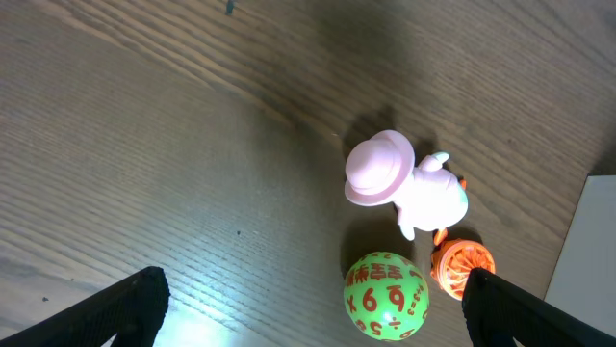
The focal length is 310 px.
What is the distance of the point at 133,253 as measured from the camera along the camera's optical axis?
255 millimetres

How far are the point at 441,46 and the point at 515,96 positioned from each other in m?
0.091

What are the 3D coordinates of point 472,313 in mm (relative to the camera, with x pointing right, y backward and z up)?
(46, -87, -39)

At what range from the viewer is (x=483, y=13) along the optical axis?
0.307 m

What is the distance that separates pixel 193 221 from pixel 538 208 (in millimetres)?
330

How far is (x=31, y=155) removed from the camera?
24.7cm

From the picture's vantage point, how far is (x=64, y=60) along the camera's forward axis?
9.94 inches

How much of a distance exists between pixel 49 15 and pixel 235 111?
0.546ft

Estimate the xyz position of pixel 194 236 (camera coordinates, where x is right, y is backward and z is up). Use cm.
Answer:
(-9.7, -26.2, -5.3)

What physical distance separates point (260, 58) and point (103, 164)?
0.158 m

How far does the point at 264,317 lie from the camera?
268 millimetres

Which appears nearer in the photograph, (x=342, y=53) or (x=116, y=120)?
(x=116, y=120)

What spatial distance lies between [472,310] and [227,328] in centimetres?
23.0

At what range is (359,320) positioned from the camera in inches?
9.08

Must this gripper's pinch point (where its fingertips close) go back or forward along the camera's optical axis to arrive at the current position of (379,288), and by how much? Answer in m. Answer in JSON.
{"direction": "forward", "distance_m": 0.128}

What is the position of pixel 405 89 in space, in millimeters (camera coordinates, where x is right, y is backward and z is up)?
(90, -293, 80)

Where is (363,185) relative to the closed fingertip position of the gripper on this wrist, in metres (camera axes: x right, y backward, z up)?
(0.041, -0.141, 0.025)

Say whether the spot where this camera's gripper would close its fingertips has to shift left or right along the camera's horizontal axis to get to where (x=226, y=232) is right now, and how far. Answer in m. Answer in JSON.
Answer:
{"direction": "left", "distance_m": 0.070}

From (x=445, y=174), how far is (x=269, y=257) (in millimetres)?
163

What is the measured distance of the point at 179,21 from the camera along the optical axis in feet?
0.874

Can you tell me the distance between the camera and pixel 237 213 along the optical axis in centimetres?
26.8

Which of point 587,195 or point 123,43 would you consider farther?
point 587,195

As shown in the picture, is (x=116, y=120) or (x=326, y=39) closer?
(x=116, y=120)

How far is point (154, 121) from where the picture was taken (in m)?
0.261

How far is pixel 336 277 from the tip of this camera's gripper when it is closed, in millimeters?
194
